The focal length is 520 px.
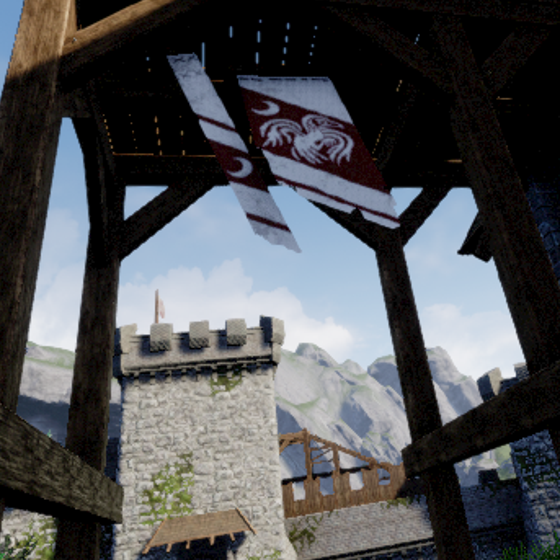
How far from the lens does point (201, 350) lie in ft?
126

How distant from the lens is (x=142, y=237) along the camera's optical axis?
283 inches

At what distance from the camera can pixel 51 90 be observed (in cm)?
423

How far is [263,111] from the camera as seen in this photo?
17.8 ft

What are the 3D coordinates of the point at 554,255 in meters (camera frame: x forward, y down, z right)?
(7.62, -0.38, 4.30)

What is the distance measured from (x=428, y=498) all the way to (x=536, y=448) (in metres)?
32.3

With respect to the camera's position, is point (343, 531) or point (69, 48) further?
point (343, 531)

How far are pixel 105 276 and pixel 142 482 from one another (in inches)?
1233

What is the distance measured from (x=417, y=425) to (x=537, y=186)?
4.54 m

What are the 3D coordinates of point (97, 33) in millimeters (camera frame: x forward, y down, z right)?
(4588, -2120, -1529)

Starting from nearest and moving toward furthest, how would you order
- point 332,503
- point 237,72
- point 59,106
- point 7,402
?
point 7,402 < point 59,106 < point 237,72 < point 332,503

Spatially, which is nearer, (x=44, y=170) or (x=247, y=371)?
(x=44, y=170)

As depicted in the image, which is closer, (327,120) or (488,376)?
(327,120)

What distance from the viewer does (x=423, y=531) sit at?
34.7 m

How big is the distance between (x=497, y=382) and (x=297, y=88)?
34.1 m

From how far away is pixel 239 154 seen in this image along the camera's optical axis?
5128 mm

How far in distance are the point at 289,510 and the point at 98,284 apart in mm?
34536

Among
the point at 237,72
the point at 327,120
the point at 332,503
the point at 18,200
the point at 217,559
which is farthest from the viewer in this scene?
the point at 332,503

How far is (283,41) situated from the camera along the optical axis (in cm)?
592

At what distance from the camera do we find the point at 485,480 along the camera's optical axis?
38.9 m

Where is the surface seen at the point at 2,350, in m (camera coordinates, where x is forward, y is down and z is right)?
(3.36, 0.38, -1.57)

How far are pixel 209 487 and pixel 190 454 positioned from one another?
2.38 meters

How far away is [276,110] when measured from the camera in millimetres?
5472
